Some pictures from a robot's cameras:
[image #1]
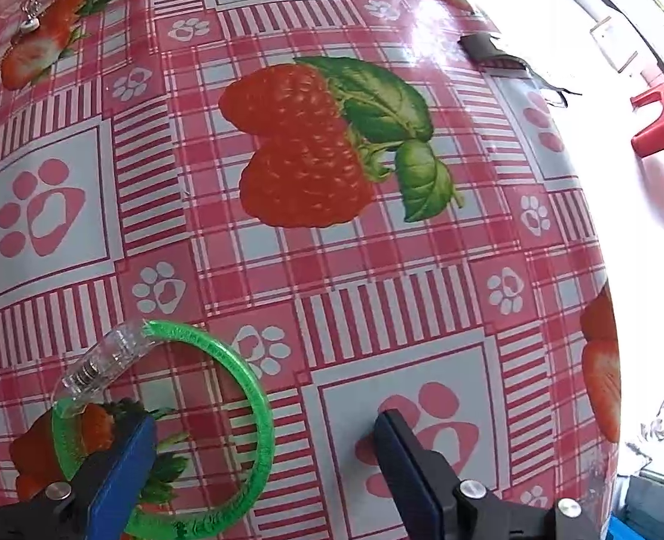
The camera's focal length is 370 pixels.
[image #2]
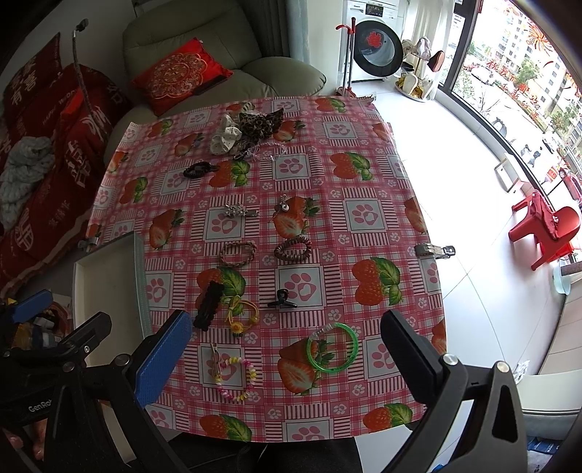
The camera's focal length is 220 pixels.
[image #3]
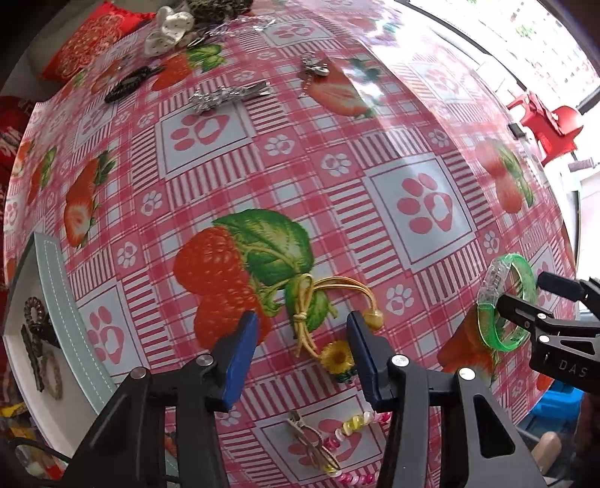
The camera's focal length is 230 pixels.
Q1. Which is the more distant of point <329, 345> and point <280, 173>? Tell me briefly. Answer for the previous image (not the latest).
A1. Point <280, 173> is further away.

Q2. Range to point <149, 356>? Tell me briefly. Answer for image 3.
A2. Somewhere near 119 mm.

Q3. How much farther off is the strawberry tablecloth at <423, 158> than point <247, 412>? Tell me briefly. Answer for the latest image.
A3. It's 27 mm farther away.

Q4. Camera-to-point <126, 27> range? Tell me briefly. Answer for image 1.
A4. Estimated at 136 mm.

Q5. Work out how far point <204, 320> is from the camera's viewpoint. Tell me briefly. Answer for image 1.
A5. The depth is 115 mm.

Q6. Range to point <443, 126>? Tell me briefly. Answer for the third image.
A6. I'd say 151 mm.

